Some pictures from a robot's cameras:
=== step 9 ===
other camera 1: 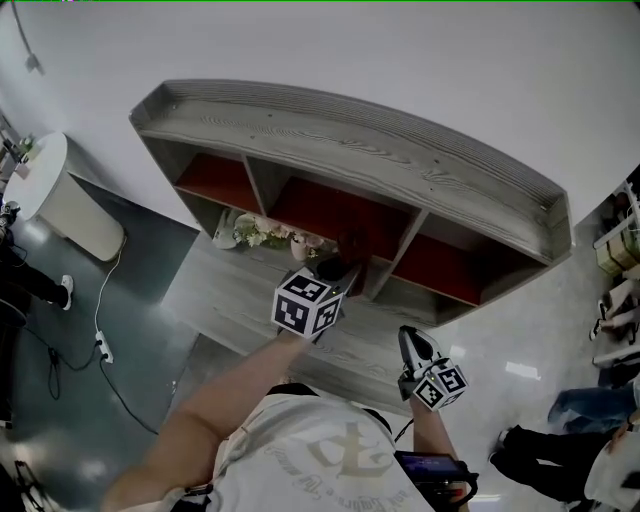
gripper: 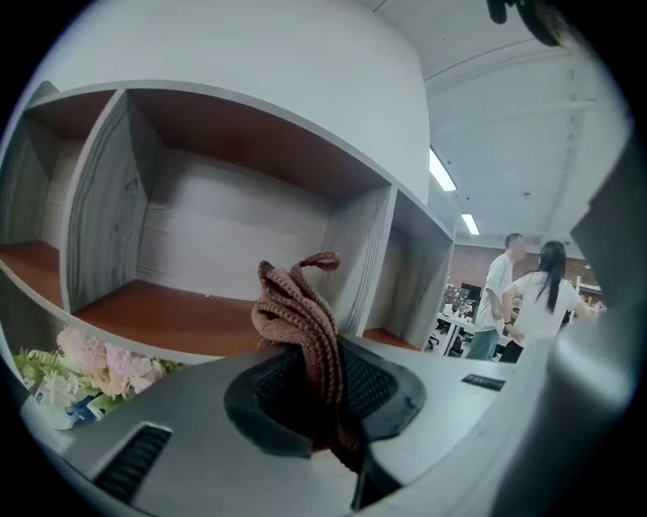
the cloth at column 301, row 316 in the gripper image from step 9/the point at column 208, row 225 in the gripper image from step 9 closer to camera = cloth at column 301, row 316 in the gripper image from step 9
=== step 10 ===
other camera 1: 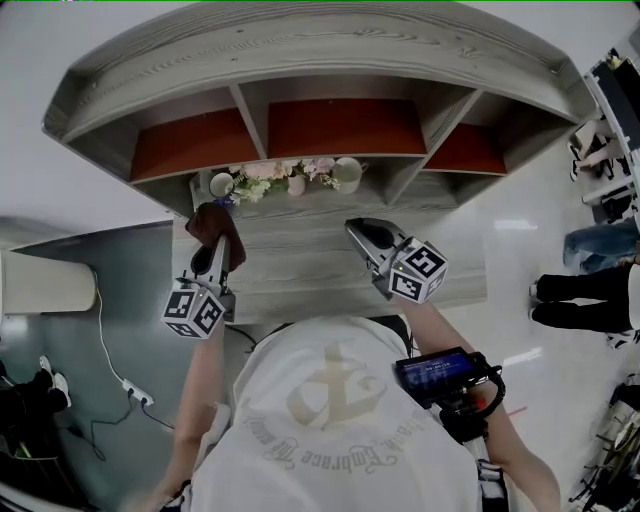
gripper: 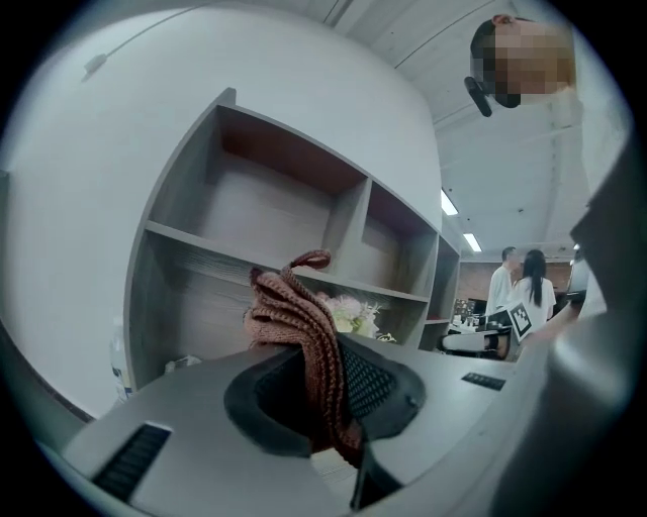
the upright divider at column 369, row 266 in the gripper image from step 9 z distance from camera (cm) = 17
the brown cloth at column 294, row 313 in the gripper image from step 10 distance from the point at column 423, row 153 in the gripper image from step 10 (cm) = 104
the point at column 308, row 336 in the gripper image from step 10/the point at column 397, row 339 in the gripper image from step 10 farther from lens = point at column 397, row 339 in the gripper image from step 10
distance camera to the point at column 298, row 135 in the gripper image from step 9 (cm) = 12
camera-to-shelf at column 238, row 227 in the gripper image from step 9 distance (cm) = 21
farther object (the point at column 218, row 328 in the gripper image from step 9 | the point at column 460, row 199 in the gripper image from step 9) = point at column 460, row 199 in the gripper image from step 9
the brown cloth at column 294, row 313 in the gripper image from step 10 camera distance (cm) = 10
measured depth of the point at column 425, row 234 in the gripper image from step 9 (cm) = 31
